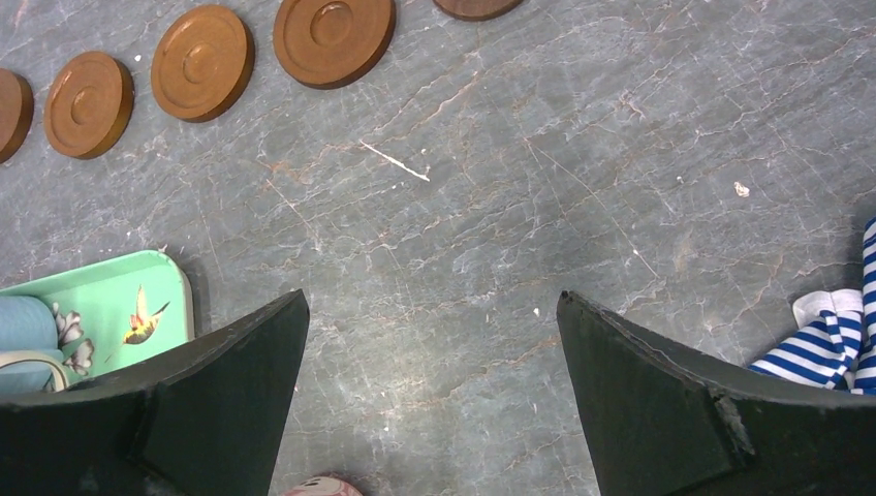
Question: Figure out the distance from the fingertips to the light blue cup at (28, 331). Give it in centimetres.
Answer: about 43.5 cm

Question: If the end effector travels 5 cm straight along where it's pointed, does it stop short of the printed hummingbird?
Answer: yes

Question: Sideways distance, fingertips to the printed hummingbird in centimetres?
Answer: left: 25.3 cm

